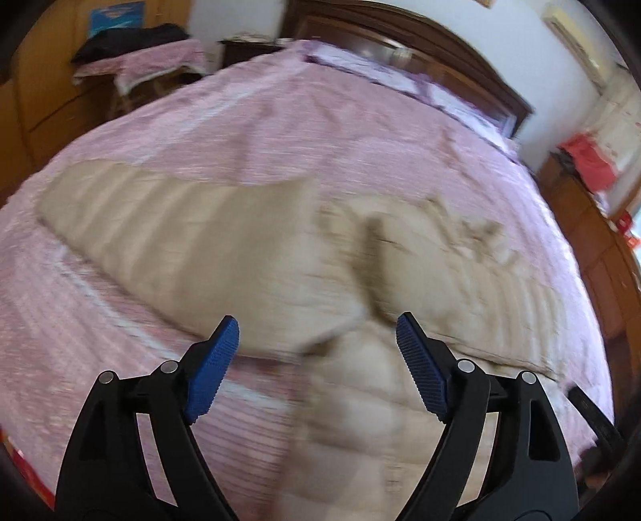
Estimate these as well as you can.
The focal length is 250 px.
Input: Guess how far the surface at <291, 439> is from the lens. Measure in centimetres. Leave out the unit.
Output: 12.9
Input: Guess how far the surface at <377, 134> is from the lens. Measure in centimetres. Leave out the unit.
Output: 51.0
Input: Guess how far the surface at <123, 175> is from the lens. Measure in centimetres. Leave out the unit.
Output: 21.4
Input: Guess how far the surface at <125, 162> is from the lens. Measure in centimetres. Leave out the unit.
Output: 25.7
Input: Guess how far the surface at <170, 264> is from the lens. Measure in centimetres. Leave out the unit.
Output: 17.2
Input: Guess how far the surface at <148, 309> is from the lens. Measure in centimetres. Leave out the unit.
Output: 15.9
